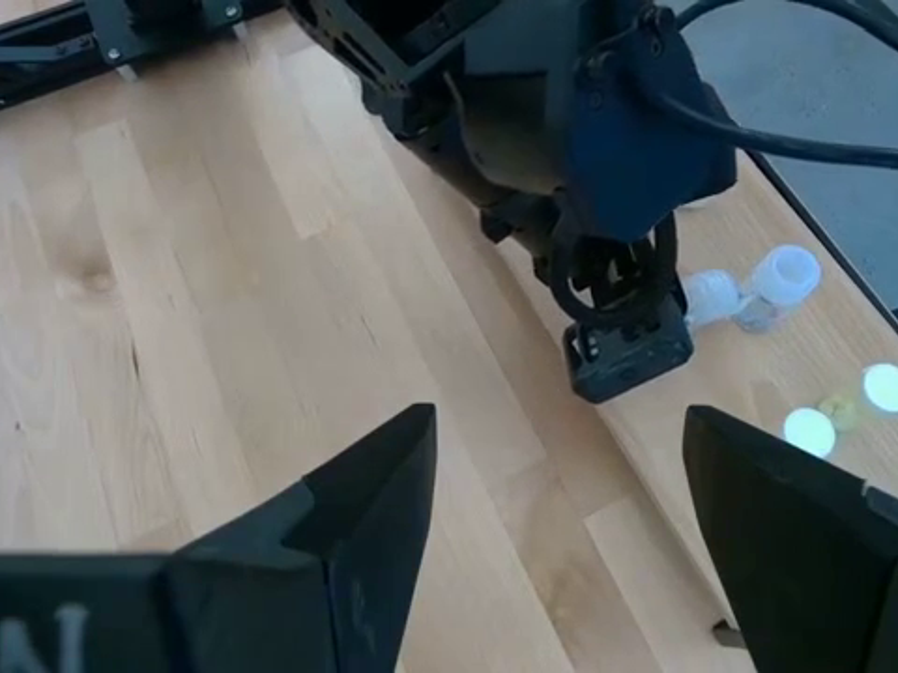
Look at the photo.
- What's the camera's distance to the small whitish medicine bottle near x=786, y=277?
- 34.3 centimetres
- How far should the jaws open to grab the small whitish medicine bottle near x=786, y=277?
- 3.1 centimetres
